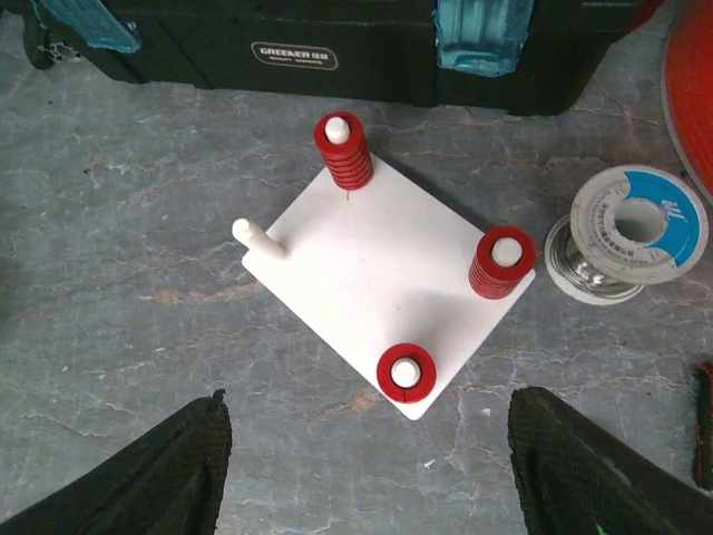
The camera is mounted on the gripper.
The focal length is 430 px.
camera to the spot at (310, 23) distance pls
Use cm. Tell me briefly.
Seen from the camera, the spot at (310, 23) lies at a depth of 24.7 cm.
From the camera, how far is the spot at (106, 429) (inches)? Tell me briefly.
In this image, the depth of the spot at (106, 429) is roughly 11.9 in.
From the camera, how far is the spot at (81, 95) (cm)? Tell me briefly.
The spot at (81, 95) lies at roughly 39.0 cm from the camera.
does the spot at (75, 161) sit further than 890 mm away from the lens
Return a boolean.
False
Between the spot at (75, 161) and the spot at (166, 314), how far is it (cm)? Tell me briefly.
The spot at (166, 314) and the spot at (75, 161) sit about 17.3 cm from each other.
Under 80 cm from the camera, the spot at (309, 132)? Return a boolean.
True
